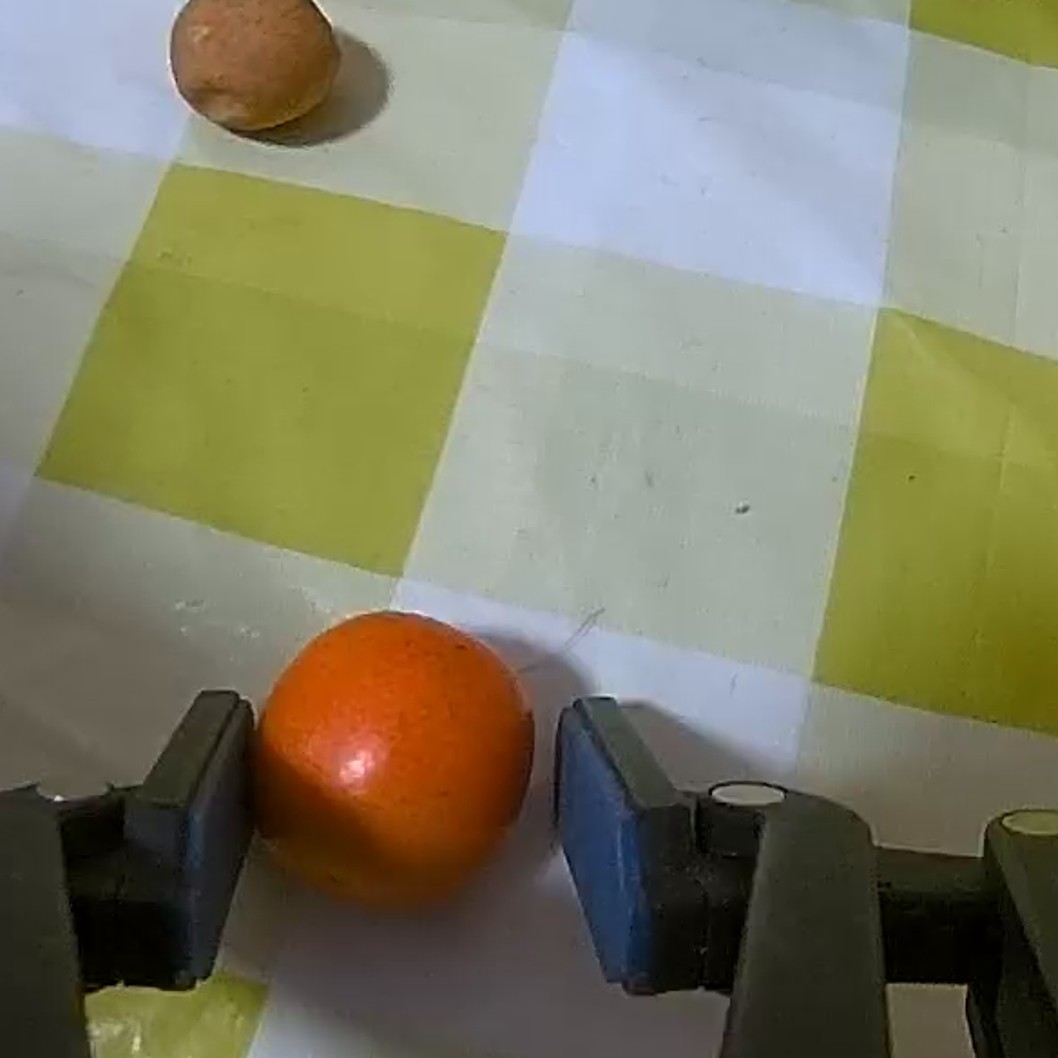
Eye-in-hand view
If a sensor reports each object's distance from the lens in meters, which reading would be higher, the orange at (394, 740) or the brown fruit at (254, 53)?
the brown fruit
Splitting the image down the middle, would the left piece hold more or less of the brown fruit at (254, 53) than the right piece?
more
